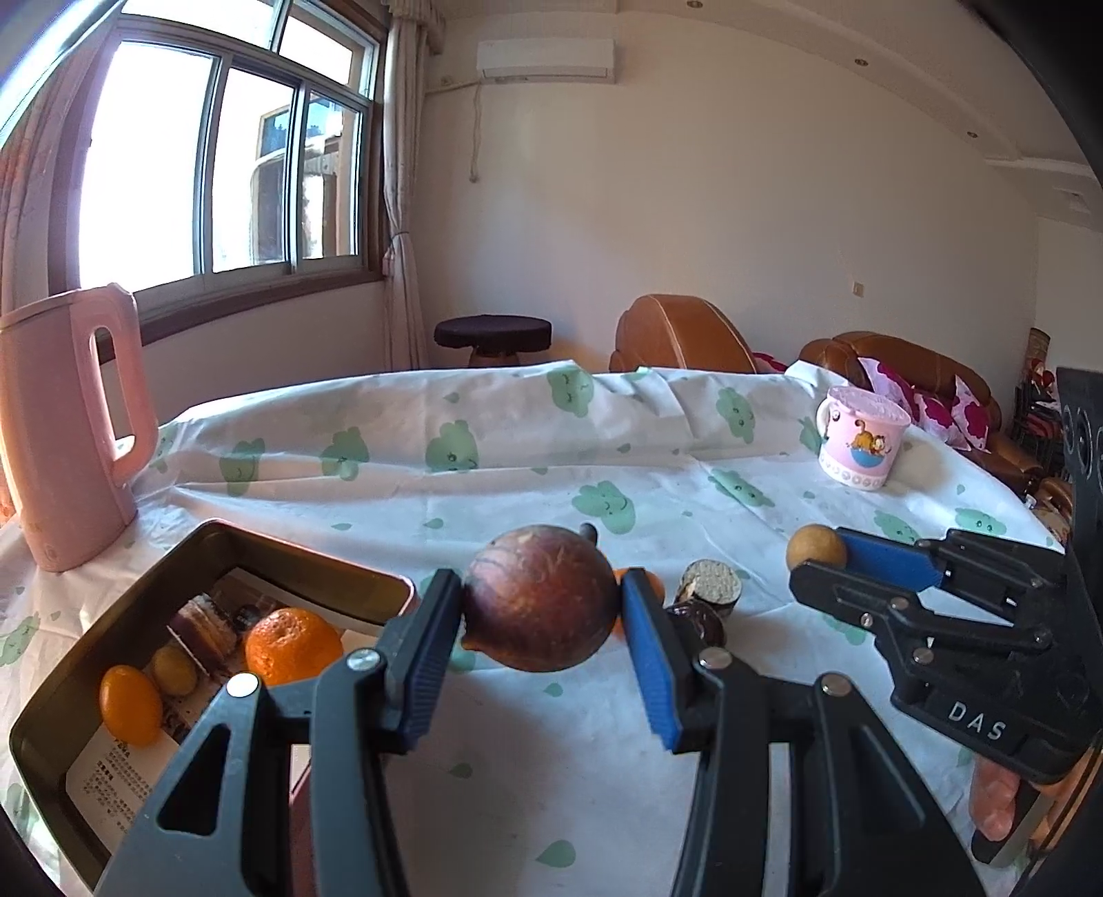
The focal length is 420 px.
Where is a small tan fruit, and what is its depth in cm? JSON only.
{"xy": [815, 547], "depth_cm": 13.6}
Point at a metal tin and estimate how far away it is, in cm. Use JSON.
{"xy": [207, 546], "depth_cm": 18.5}
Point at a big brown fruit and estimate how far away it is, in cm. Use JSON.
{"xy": [542, 597], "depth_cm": 10.3}
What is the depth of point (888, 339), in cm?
190.5
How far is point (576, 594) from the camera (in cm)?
10.4
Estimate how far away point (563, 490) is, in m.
0.32
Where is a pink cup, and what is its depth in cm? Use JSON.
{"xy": [862, 446], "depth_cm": 32.3}
